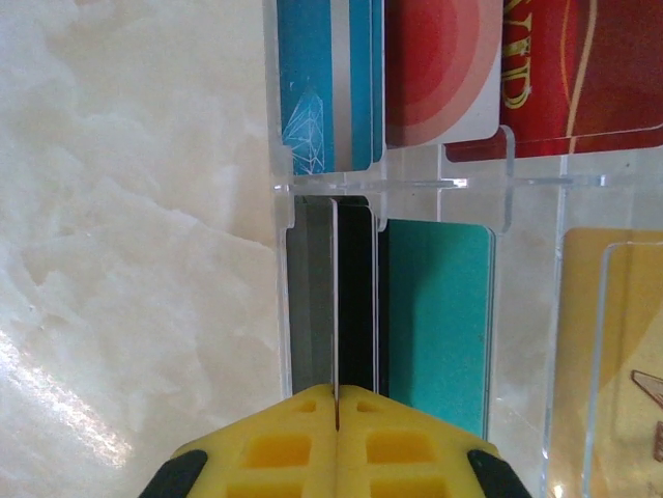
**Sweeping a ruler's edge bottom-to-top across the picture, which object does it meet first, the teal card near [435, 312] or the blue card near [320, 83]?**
the teal card

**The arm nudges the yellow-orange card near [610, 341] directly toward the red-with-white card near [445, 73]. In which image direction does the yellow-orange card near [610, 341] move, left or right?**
left

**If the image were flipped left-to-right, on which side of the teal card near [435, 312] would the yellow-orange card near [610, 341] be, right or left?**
left

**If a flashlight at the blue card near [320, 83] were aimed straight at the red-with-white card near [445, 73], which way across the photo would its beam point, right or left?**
right

